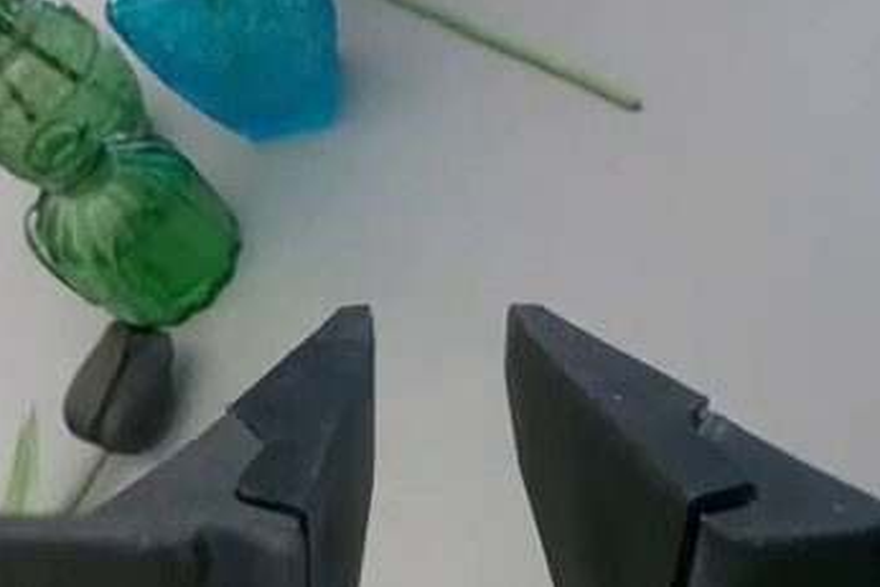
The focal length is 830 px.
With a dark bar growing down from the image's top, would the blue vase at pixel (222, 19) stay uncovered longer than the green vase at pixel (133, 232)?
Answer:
no
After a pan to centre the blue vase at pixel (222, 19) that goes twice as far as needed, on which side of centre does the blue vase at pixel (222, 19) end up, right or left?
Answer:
right
